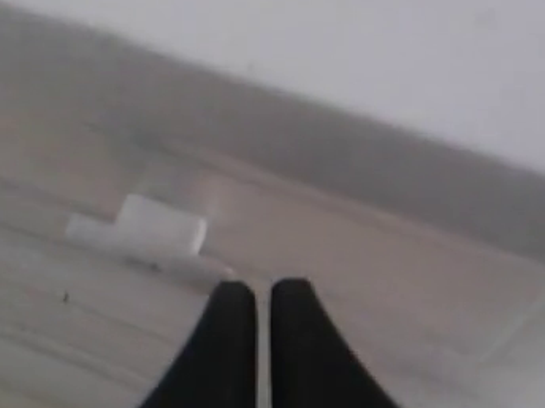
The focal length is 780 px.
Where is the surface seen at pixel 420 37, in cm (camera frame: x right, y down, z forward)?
(1.7, -1.9, 8.7)

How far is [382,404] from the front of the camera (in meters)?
0.09

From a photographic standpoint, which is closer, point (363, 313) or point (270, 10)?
point (270, 10)

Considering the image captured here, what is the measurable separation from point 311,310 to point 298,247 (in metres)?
0.04

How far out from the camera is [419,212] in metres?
0.09

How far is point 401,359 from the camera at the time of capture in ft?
0.55

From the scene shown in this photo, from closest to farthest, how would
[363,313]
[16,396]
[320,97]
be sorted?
[320,97] < [363,313] < [16,396]

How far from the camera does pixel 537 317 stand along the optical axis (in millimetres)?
137

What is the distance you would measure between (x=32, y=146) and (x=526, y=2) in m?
0.10

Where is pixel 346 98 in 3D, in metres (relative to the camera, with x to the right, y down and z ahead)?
(0.008, -0.011, 0.084)

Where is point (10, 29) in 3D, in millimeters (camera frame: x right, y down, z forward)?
(-31, -21, 91)

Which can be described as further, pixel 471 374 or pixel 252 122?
pixel 471 374

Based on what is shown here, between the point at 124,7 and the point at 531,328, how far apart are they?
0.09m

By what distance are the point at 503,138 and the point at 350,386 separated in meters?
0.03

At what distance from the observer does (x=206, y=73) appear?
0.281ft

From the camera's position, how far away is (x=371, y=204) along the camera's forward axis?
9.5cm

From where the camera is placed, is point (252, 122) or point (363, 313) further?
point (363, 313)

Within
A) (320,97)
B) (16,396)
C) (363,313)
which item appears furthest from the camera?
(16,396)

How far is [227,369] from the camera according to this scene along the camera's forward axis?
9.1cm

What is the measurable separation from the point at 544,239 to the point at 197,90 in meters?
0.04

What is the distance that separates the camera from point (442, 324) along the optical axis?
149mm

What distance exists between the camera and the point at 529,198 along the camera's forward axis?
84 millimetres
